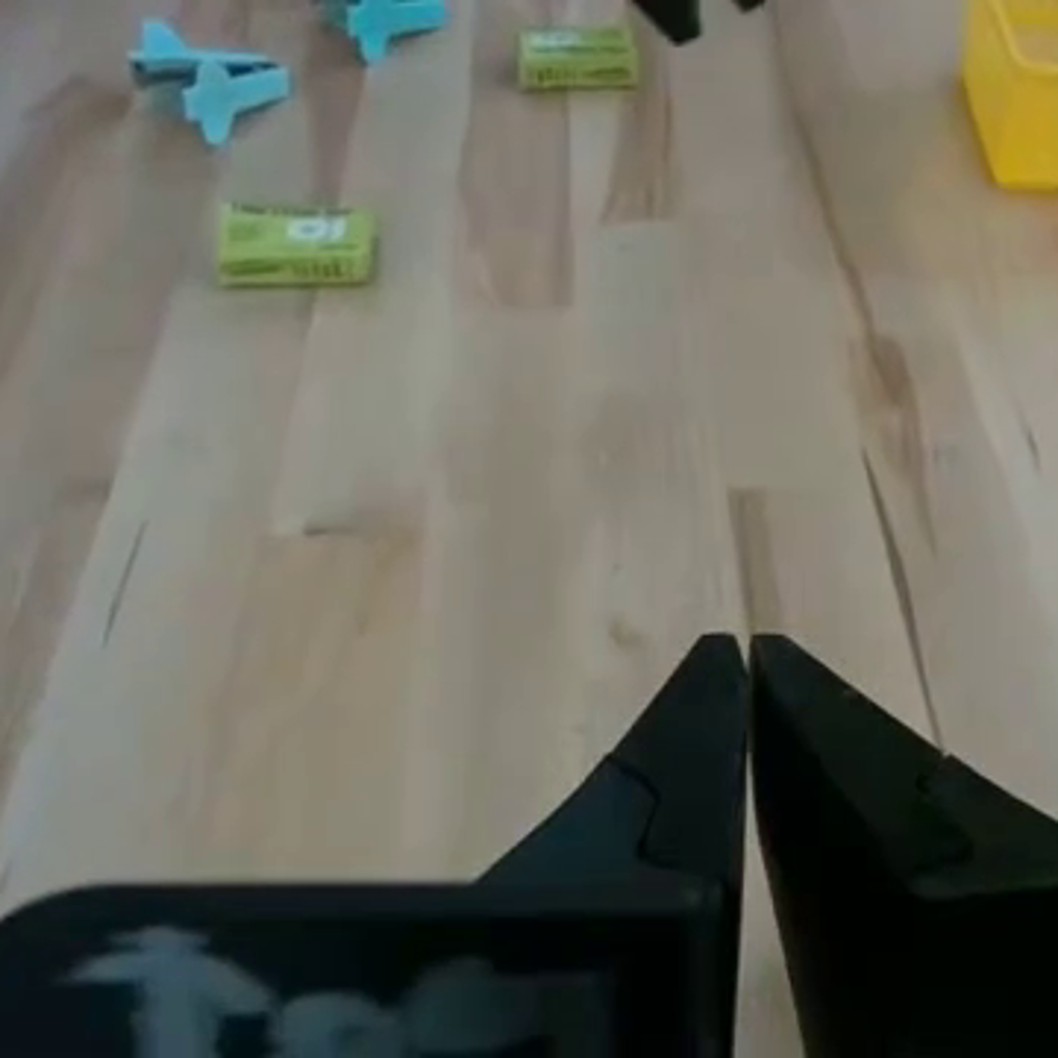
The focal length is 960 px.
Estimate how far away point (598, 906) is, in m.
0.034
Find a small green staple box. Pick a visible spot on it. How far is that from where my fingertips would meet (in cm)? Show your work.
Where the fingertips would meet: pixel (765, 685), depth ~ 10.9 cm
Small green staple box: pixel (583, 57), depth ~ 40.8 cm
Ahead = object depth - fingertip depth = 40.8 - 10.9 = 29.9 cm
Right of the fingertips ~ -4.9 cm
Down from the fingertips ~ -21.7 cm
Distance = sqrt(ahead**2 + right**2 + down**2) = sqrt(29.9**2 + (-4.9)**2 + (-21.7)**2) = 37.3 cm
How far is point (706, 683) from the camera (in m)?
0.090
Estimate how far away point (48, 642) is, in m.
0.241
